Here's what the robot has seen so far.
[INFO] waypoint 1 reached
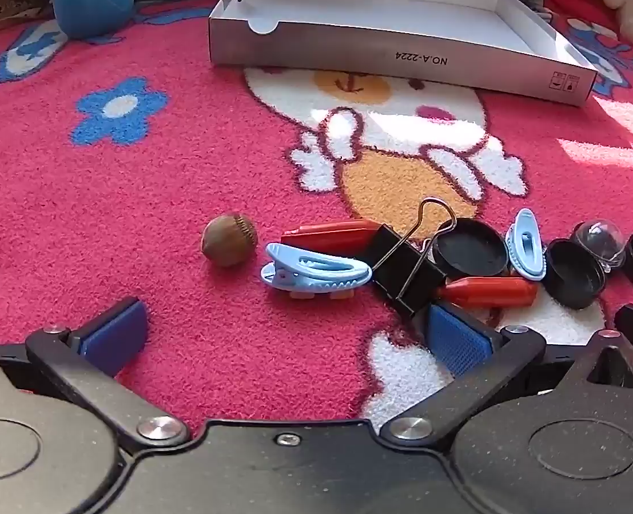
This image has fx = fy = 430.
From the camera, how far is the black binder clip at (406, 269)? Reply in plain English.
I'd say 15.8 centimetres.
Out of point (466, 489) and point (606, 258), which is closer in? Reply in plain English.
The closer one is point (466, 489).
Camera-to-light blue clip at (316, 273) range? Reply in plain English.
The light blue clip at (316, 273) sits about 15.2 centimetres away.
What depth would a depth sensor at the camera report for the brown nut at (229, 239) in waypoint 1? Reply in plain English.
Roughly 15.7 centimetres from the viewpoint.
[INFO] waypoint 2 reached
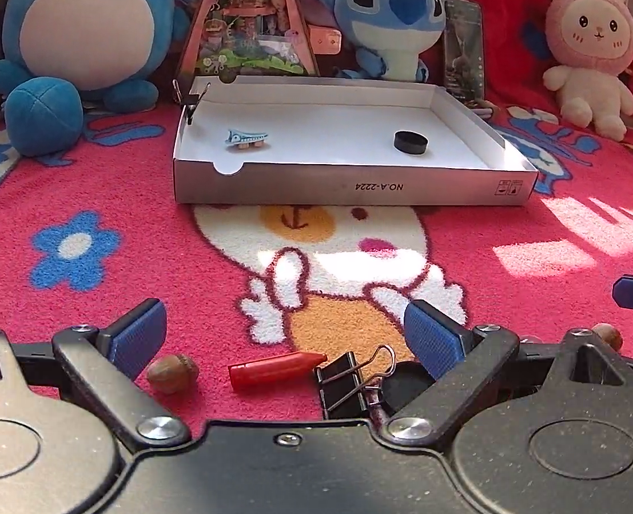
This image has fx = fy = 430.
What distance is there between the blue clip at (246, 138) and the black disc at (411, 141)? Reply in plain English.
I get 16.1 centimetres.
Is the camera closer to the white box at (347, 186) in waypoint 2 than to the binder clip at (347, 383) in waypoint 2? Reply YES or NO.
NO
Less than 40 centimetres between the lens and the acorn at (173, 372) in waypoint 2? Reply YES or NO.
YES
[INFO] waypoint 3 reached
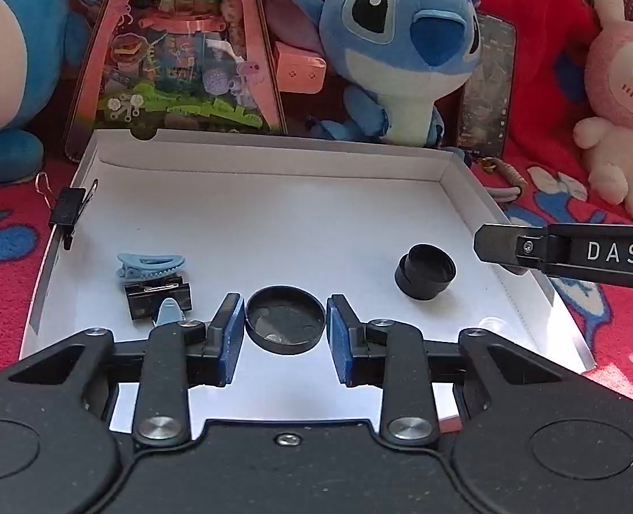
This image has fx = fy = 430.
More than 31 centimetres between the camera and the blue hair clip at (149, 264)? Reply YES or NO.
NO
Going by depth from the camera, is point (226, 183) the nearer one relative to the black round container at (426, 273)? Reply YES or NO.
NO
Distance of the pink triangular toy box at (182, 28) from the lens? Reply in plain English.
Depth: 25.7 centimetres.
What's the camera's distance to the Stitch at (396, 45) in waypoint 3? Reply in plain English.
Roughly 28.1 centimetres from the viewpoint.
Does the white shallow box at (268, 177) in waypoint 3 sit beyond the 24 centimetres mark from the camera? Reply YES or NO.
YES
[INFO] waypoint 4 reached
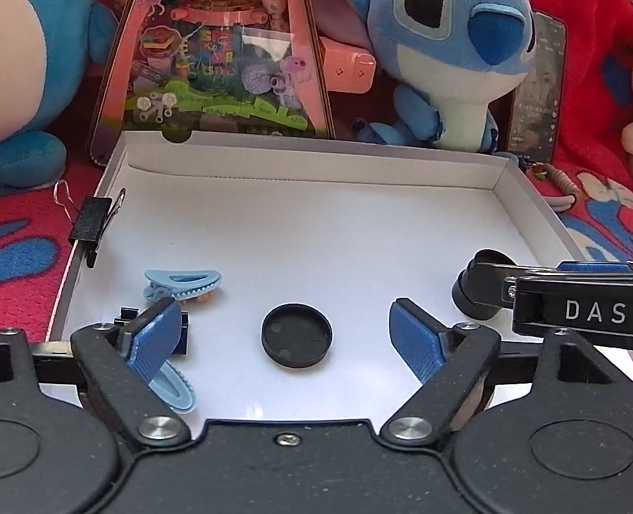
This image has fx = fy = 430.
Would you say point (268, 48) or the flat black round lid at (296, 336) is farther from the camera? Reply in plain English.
Point (268, 48) is deeper.
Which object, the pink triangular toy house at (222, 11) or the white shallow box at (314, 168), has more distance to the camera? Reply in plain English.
The white shallow box is further.
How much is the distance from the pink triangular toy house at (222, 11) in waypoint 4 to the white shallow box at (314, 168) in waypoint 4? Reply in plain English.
Straight line: 12.4 centimetres.
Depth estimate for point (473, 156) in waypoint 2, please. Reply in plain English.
Depth: 41.3 centimetres.
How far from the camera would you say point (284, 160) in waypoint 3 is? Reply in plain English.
Roughly 32.1 centimetres.
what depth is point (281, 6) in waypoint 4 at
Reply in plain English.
I'd say 22.7 centimetres.
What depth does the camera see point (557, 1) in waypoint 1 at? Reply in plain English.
48.3 centimetres, roughly.
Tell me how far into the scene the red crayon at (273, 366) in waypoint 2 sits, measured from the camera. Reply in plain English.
18.8 centimetres.
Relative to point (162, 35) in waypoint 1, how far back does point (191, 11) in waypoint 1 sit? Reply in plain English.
4.6 centimetres farther.
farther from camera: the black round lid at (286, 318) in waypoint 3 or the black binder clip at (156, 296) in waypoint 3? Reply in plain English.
The black binder clip, by depth.
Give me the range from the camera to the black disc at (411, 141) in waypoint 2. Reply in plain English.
It's about 40.1 centimetres away.
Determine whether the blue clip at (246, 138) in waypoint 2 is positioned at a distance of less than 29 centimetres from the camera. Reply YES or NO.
NO
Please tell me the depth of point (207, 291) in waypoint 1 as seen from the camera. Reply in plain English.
Point (207, 291) in waypoint 1 sits about 15.8 centimetres away.
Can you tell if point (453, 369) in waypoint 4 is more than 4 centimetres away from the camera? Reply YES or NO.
YES
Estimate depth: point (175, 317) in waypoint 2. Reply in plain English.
The camera is 21.7 centimetres from point (175, 317) in waypoint 2.
